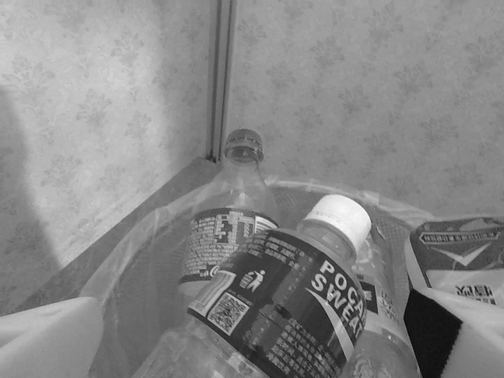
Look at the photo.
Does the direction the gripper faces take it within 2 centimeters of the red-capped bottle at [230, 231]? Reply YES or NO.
NO.
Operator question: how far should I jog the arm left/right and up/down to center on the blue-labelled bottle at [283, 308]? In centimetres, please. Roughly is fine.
right by 1, down by 1
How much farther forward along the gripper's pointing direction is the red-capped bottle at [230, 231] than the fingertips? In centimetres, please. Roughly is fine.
8
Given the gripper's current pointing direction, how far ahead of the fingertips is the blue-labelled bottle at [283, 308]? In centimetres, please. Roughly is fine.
1
